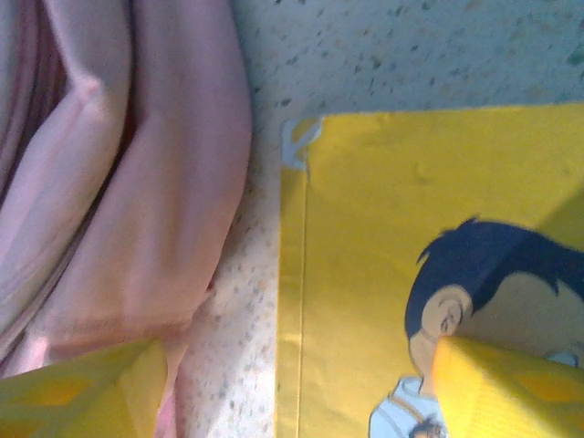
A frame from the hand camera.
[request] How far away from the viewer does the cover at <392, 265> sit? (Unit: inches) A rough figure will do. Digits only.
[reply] 4
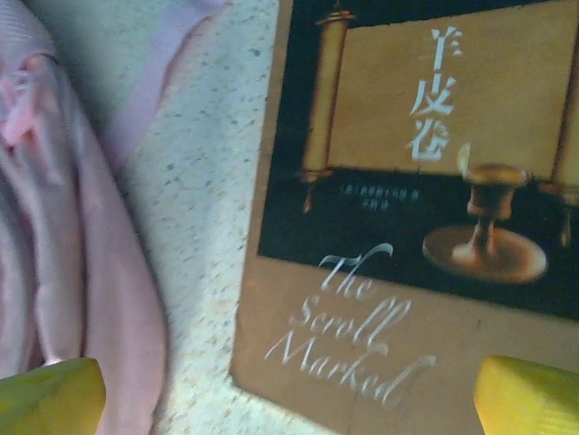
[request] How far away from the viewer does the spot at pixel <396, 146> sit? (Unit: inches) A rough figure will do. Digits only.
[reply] 6
